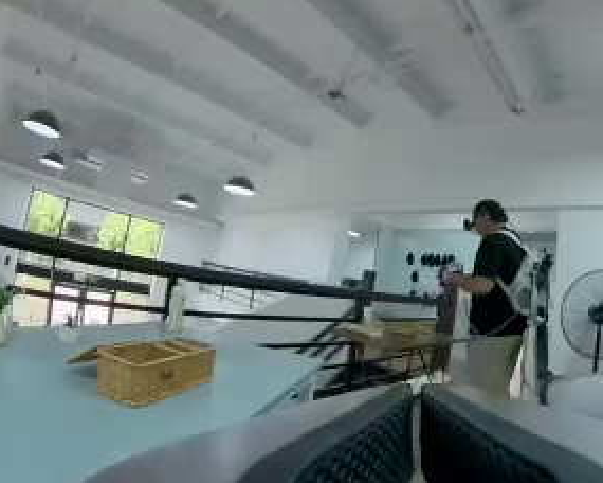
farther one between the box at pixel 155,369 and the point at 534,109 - The point at 534,109.
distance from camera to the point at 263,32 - 3.65m.
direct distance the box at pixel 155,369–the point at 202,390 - 0.16m.
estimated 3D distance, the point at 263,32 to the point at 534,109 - 3.46m.
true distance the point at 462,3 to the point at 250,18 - 2.48m.
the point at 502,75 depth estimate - 2.58m.
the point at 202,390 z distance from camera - 0.79m.
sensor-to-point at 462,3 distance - 1.96m.
